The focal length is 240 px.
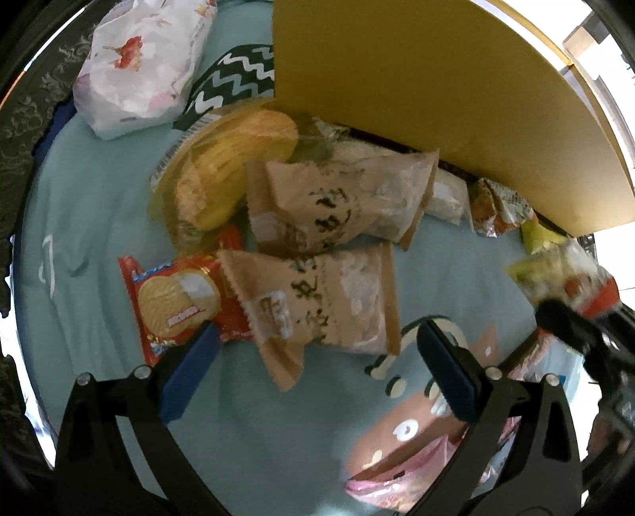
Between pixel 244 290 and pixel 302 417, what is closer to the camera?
pixel 244 290

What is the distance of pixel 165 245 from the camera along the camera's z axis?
0.126 metres

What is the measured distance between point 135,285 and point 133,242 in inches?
1.57

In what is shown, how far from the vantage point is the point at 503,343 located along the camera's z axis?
14.2 centimetres

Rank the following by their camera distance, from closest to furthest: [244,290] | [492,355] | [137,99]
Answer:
[244,290] < [137,99] < [492,355]

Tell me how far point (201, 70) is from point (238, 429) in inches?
10.56

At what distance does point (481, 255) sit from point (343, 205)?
0.125m

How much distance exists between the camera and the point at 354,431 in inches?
4.80

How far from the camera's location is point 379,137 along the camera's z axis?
136 millimetres

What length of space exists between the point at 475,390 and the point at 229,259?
0.102 m

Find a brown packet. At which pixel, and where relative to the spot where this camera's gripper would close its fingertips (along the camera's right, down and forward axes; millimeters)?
(318, 302), offset (0, -15, -33)

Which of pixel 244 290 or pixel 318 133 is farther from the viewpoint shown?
pixel 318 133

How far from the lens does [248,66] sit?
14.9 centimetres

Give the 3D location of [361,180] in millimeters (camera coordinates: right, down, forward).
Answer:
(19, -31, 100)

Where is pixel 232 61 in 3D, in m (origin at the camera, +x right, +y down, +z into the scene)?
(-0.069, -0.156, 0.144)

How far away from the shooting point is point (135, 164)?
13.0cm

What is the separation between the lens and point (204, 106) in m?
0.137

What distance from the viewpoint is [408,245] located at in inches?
5.46
